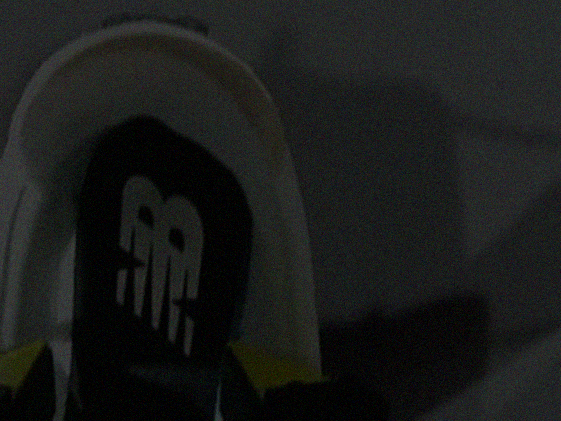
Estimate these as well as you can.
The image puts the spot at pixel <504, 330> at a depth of 24.2 cm.
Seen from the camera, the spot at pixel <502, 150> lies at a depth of 22.9 cm.
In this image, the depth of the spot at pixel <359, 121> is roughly 19.9 cm.
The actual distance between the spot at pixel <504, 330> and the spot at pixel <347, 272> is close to 12.9 cm.
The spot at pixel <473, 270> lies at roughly 22.8 cm from the camera.
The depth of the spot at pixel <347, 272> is 20.3 cm.
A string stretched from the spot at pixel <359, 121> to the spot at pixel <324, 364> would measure 11.6 cm.
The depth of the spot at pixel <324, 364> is 20.5 cm.
